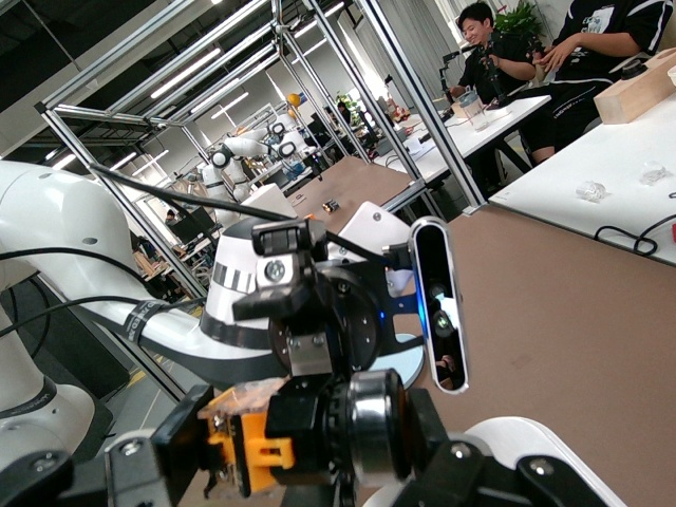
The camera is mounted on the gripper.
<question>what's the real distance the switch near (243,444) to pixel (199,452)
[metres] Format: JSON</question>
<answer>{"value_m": 0.02}</answer>
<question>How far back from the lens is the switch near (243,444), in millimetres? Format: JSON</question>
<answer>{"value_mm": 127}</answer>
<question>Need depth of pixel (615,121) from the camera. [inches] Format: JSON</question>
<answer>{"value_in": 48}</answer>
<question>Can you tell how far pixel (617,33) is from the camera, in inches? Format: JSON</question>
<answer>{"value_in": 79}</answer>
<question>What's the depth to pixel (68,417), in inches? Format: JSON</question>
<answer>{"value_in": 22}</answer>
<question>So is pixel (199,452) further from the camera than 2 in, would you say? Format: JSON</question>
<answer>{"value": true}</answer>
